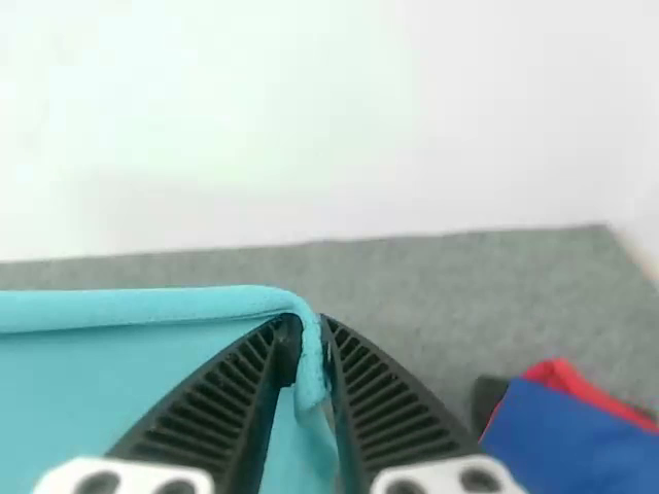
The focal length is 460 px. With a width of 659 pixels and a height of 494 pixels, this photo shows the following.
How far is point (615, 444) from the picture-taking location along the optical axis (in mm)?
359

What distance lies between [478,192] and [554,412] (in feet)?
0.944

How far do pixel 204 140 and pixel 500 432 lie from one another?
1.298 feet

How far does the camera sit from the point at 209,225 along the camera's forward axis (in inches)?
22.35

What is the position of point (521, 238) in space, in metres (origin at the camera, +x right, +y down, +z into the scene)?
(0.242, -0.012, 0.620)

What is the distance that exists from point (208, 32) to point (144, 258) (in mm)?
280

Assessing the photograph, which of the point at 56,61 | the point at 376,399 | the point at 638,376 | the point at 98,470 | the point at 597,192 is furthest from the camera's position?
the point at 597,192

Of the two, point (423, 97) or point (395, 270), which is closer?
point (423, 97)

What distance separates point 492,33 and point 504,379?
33.7cm

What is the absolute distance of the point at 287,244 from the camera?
23.45 inches

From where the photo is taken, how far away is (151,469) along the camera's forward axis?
7.3 centimetres

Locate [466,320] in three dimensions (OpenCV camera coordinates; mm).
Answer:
(141, 81, 516)

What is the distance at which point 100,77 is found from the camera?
0.436 metres

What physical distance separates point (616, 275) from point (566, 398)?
0.837 ft

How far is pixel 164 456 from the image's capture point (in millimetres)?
80

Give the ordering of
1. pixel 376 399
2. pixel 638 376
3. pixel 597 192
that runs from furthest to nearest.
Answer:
pixel 597 192, pixel 638 376, pixel 376 399

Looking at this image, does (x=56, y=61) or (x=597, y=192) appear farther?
(x=597, y=192)

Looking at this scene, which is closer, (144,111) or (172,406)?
(172,406)

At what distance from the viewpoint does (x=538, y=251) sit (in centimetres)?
60.2

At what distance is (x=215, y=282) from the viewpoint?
0.544m

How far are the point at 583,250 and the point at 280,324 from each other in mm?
582

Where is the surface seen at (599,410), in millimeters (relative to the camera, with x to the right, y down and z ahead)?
(214, 134, 383)

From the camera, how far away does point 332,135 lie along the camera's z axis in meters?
0.507
